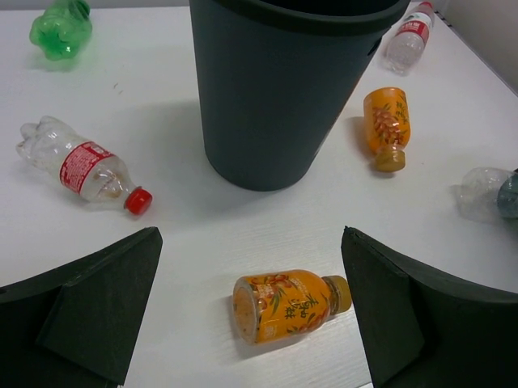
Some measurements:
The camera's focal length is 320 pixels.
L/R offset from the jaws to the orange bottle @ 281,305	2.4 cm right.
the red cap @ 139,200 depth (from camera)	36.0 cm.
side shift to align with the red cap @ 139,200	13.1 cm left.
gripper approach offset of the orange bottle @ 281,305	2.6 cm.
